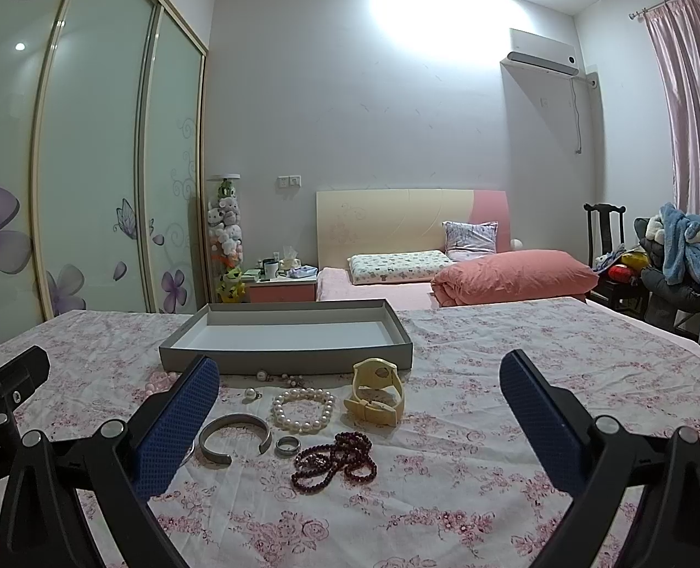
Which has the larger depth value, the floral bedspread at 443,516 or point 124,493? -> the floral bedspread at 443,516
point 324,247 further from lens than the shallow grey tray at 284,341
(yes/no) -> yes
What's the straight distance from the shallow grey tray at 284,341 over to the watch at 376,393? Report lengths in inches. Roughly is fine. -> approximately 8in
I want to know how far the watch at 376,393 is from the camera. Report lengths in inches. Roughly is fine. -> approximately 14in
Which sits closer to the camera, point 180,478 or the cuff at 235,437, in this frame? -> point 180,478
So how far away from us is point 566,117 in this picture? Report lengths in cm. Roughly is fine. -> approximately 234cm
